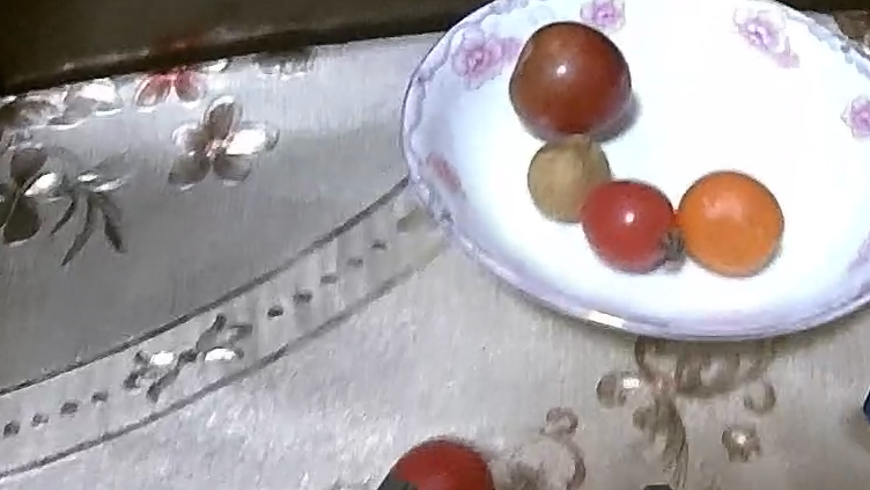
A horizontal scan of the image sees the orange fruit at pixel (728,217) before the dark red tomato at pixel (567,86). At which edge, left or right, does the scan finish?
Left.
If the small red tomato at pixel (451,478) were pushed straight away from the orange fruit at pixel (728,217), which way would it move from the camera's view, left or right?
Left.
